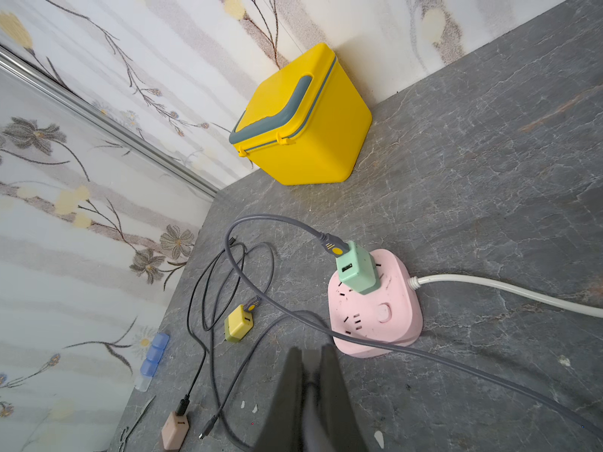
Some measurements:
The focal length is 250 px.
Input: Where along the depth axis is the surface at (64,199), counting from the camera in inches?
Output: 26.4
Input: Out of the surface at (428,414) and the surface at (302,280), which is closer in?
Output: surface at (428,414)
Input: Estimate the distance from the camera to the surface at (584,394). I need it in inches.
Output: 6.6
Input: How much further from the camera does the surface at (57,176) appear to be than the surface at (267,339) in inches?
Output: 10.4
